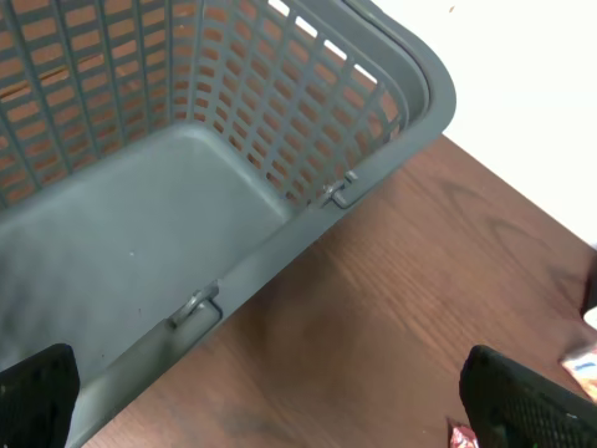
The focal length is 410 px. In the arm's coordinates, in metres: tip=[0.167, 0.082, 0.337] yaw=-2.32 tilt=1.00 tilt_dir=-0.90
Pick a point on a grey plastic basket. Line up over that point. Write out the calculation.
Grey plastic basket: pixel (273, 98)
Where the gripper would land: (181, 436)
Gap right in the image ≈ 0.052 m
Gap up in the image ≈ 0.310 m
Image right, in the arm's axes = (cos(yaw), sin(yaw)) = (cos(-2.32), sin(-2.32)) = (-0.681, -0.732)
Image up, in the arm's axes = (-sin(yaw), cos(yaw)) = (0.732, -0.681)
Move = gap right * image right + gap up * image up = 0.052 * (-0.681, -0.732) + 0.310 * (0.732, -0.681) = (0.192, -0.249) m
Goal = tip + move = (0.167, 0.082) + (0.192, -0.249) = (0.359, -0.167) m
Length of the move = sqrt(0.192^2 + (-0.249)^2) = 0.314 m
Lined up before moving (within 0.02 m)? 0.314 >= 0.02, so no
